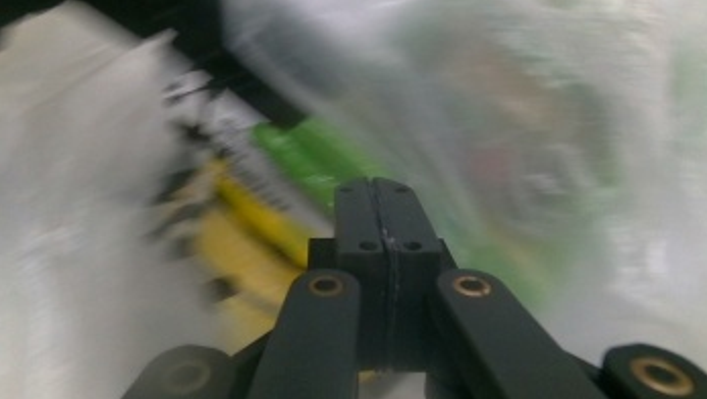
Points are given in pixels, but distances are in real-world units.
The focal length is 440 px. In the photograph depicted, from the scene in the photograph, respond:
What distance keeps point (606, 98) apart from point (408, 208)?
0.13 meters

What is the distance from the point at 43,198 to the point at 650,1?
0.883ft

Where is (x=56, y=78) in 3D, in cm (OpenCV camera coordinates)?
(-13.6, -5.5, 19.3)

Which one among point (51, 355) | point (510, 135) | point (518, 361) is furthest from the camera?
point (510, 135)

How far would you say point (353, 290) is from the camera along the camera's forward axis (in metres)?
0.07

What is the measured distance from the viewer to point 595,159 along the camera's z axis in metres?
0.17

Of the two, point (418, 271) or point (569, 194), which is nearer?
point (418, 271)

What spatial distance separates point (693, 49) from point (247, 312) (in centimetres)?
20.5

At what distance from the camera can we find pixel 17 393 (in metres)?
0.13

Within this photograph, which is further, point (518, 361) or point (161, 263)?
point (161, 263)

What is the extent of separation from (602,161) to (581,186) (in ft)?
0.04

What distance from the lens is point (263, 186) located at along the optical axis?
145mm

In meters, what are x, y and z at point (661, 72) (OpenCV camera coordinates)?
(0.125, -0.052, 0.184)

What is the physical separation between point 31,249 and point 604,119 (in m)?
0.22

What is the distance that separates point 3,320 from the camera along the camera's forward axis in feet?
0.47

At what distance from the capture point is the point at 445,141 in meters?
0.17

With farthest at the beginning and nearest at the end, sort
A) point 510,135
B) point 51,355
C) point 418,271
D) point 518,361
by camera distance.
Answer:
point 510,135
point 51,355
point 418,271
point 518,361

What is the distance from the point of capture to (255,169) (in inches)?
5.84

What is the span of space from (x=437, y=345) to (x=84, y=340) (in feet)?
0.40

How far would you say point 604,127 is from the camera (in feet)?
0.57

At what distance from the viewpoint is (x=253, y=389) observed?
49 millimetres

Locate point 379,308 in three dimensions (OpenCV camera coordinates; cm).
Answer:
(0.4, 1.9, 7.8)
